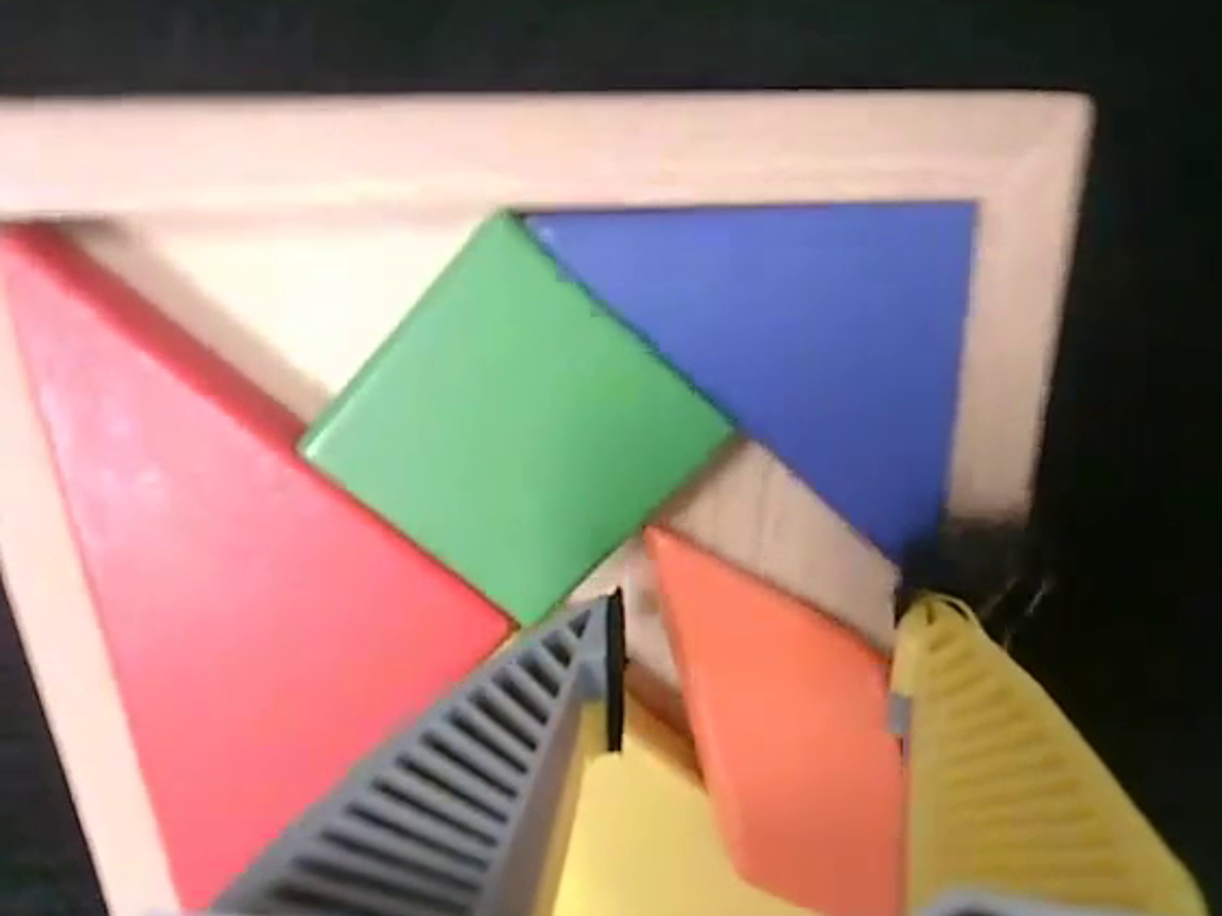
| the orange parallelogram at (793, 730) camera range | 13.0 cm |
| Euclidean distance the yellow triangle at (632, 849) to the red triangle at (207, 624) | 6.4 cm |
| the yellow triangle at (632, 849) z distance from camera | 13.9 cm |
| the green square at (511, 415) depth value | 11.1 cm |
